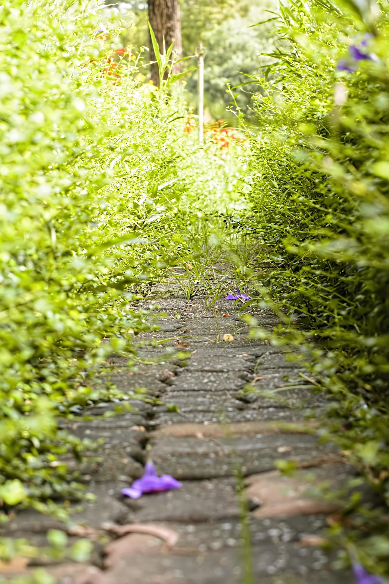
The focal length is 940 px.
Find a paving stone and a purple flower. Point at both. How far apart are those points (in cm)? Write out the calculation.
Paving stone: pixel (231, 455), depth ≈ 111.0 cm
Purple flower: pixel (150, 483), depth ≈ 103.9 cm
Gap in the image plane ≈ 9.4 cm
Depth gap = 111.0 - 103.9 = 7.1 cm
Distance = √(gap in the image plane² + depth gap²) = √(9.4² + 7.1²) = 11.8 cm
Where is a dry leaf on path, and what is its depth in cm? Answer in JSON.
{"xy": [145, 529], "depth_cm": 96.0}
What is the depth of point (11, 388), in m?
1.00
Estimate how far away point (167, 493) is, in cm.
104.1
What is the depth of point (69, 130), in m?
1.17
